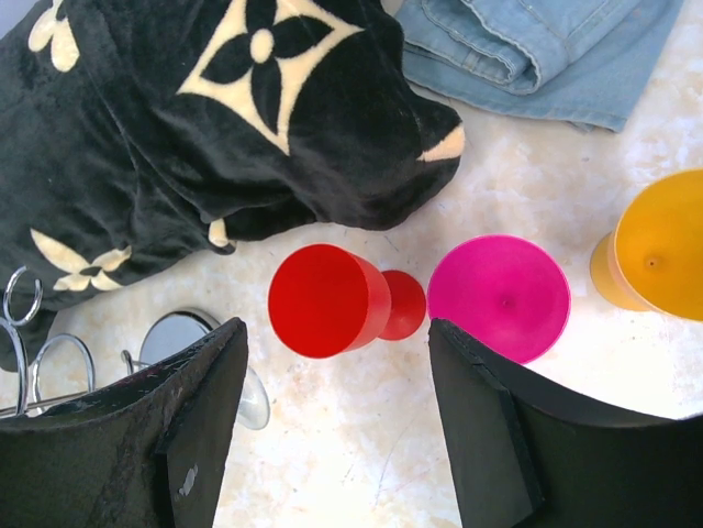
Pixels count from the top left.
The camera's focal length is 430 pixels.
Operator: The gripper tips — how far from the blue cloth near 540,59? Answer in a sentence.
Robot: Right now, the blue cloth near 540,59 is 353 millimetres from the gripper tips.
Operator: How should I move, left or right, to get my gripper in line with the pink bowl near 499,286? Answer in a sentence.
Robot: Relative to the gripper, the pink bowl near 499,286 is on the right.
